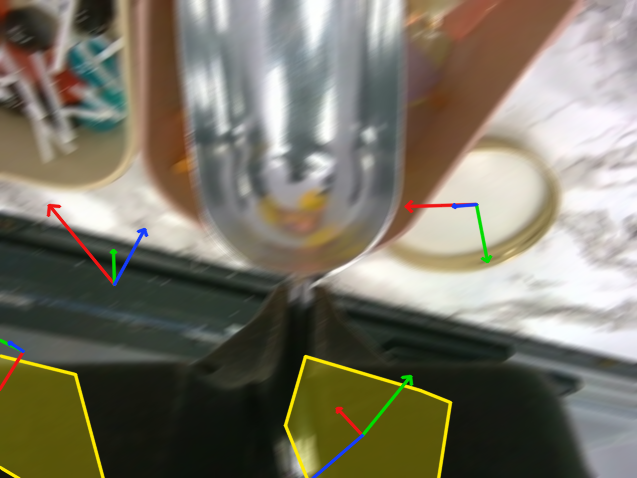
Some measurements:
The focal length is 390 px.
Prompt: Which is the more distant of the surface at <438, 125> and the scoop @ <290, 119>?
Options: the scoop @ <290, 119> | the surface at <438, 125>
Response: the surface at <438, 125>

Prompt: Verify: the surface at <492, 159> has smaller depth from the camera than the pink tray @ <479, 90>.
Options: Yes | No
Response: No

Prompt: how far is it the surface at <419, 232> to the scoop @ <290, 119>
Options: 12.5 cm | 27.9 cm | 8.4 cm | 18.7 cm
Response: 12.5 cm

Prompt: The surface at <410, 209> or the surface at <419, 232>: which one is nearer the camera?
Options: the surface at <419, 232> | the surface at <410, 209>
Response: the surface at <410, 209>

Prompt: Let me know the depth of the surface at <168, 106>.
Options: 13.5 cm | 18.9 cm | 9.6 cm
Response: 13.5 cm

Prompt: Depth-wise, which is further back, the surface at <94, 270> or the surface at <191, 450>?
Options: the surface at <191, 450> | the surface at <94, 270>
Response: the surface at <94, 270>

